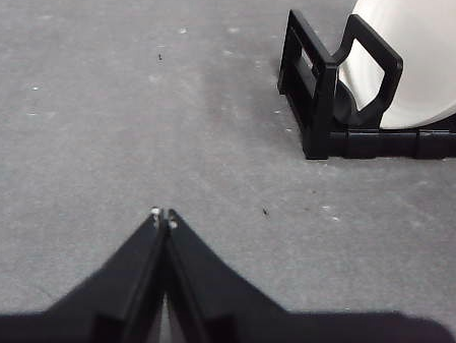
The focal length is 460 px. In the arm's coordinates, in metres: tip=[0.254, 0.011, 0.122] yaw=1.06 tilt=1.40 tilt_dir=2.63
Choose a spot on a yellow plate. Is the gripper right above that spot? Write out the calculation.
Yellow plate: at (431, 30)
Where the gripper would land: below the picture
Gap right in the picture ≈ 0.213 m
Gap up in the picture ≈ 0.262 m
Picture right, in the arm's axes = (cos(yaw), sin(yaw)) = (cos(1.06), sin(1.06)) = (0.489, 0.872)
Picture up, in the arm's axes = (-sin(yaw), cos(yaw)) = (-0.872, 0.489)
Move = gap right × picture right + gap up × picture up = 0.213 × (0.489, 0.872) + 0.262 × (-0.872, 0.489) = (-0.124, 0.314) m
Goal = tip + move = (0.254, 0.011) + (-0.124, 0.314) = (0.130, 0.325) m
Length of the move = √((-0.124)² + 0.314²) = 0.338 m
Lined up (within 0.02 m)? 0.338 ≥ 0.02, so no
